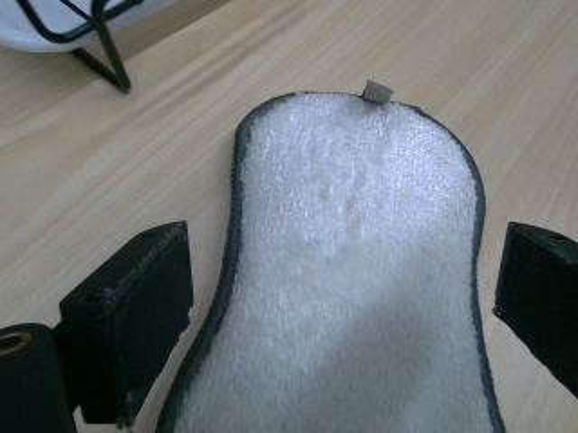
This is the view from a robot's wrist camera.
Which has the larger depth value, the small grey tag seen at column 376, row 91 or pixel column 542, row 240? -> small grey tag seen at column 376, row 91
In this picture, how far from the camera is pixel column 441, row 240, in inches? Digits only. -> 5.6
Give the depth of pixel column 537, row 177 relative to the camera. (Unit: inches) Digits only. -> 6.7
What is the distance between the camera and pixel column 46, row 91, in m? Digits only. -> 0.165
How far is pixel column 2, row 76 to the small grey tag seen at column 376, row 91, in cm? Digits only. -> 15.6
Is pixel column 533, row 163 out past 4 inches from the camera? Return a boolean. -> true
